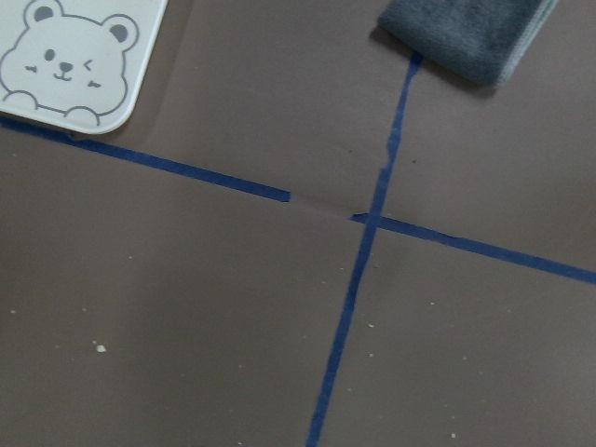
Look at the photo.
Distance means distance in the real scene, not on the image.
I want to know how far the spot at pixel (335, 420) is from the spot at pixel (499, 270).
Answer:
About 18 cm.
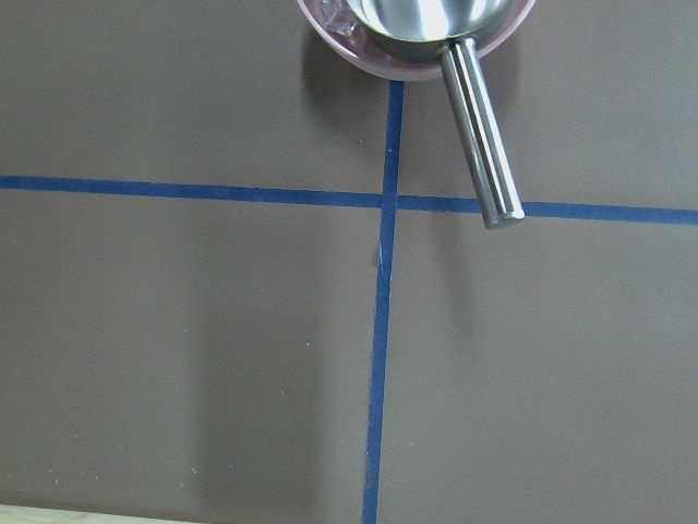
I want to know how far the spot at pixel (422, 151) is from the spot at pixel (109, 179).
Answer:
About 23 cm.
